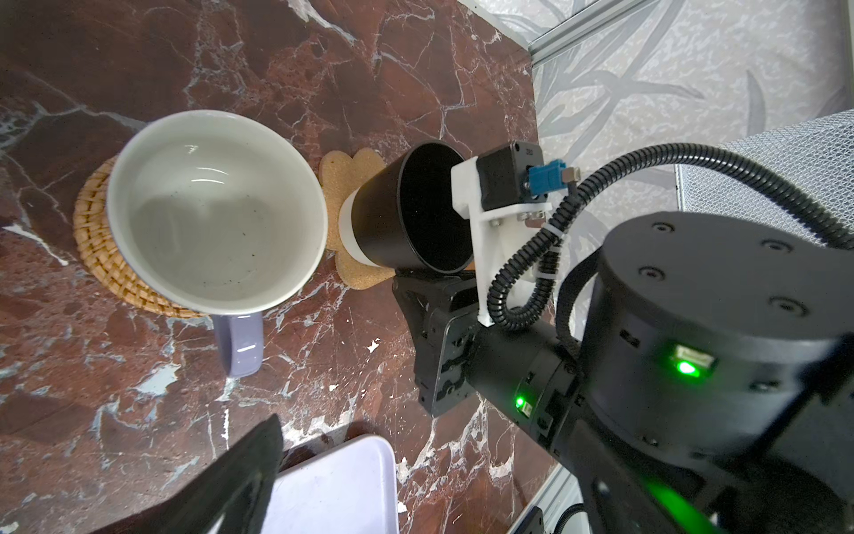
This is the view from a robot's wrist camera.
Is the lavender mug located at (217,212) leftward or rightward of the gripper?
left
Which way and how far, horizontally and vertically, to line the fingers up with the black mug located at (384,217)? Give it in mm.
26 millimeters left / 23 millimeters up
The golden rattan coaster located at (99,240), left or right of the fingertips, and how much? Give it in mm.
183 millimeters left
Would you say the tan paw-shaped coaster located at (352,163) is less than 100 millimeters from the gripper's fingertips?
no
What vertical correction in the tool frame aligns the tool tip with the golden rattan coaster located at (99,240)? Give it in mm.
23 millimeters up
